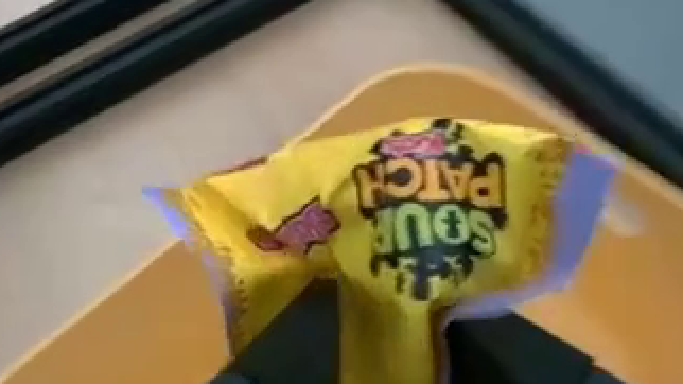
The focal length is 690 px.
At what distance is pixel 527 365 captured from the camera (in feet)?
0.247

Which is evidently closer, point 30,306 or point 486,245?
point 486,245

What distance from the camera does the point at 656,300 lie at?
0.730 feet

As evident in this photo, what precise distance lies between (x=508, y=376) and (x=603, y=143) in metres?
0.249

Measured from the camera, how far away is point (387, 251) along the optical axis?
0.287 ft

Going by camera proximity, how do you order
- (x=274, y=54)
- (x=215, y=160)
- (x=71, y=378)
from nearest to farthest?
(x=71, y=378) → (x=215, y=160) → (x=274, y=54)

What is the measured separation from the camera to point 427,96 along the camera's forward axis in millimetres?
243

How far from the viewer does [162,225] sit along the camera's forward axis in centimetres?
30.9

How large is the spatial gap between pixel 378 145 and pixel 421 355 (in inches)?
1.09

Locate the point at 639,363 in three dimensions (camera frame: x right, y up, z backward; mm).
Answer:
(97, -56, -227)

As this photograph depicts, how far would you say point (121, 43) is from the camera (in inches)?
13.89

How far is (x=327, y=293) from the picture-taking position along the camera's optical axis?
9.5 cm

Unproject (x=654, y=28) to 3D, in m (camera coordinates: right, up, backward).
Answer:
(0.685, 0.358, -1.514)

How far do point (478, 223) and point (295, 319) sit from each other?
0.085 feet

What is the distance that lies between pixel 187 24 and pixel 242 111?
5.9cm

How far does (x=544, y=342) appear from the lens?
8.2 centimetres

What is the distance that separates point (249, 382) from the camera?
0.069 meters

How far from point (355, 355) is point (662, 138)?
0.235 meters

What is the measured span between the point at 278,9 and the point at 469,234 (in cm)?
31.1

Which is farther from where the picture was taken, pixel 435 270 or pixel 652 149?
pixel 652 149

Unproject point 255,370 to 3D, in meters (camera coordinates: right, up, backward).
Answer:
(-0.009, -0.019, -0.072)

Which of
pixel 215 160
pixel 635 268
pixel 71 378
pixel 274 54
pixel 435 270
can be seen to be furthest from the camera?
pixel 274 54

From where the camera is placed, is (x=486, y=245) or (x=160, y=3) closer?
(x=486, y=245)
